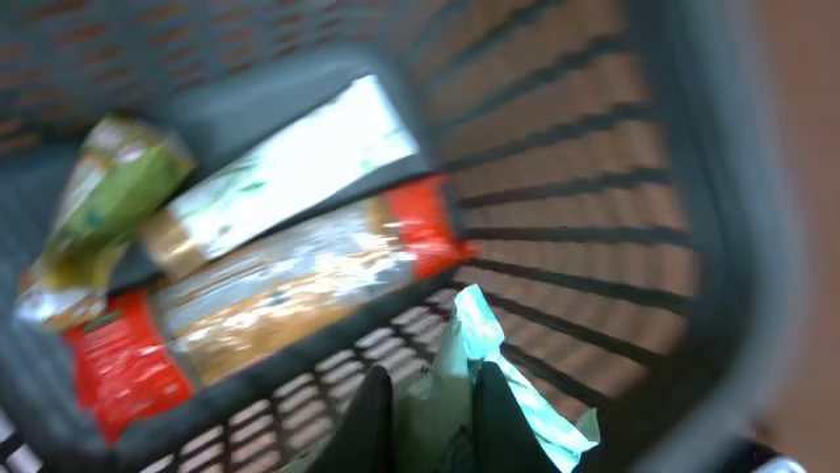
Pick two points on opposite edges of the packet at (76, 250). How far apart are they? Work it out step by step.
Actual span ≈ 13.7 cm
Edge pixels: (32, 321), (155, 129)
Apparent span = √((155 − 32)² + (321 − 129)²) = 228 px
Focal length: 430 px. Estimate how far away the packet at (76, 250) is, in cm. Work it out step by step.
Depth = focal length × actual span ÷ apparent span = 430 × 13.7 ÷ 228 = 25.8 cm
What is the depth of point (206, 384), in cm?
31.5
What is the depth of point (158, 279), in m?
0.31
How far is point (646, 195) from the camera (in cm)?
22.6
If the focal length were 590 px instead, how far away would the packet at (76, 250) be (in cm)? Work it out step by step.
Depth = focal length × actual span ÷ apparent span = 590 × 13.7 ÷ 228 = 35.5 cm
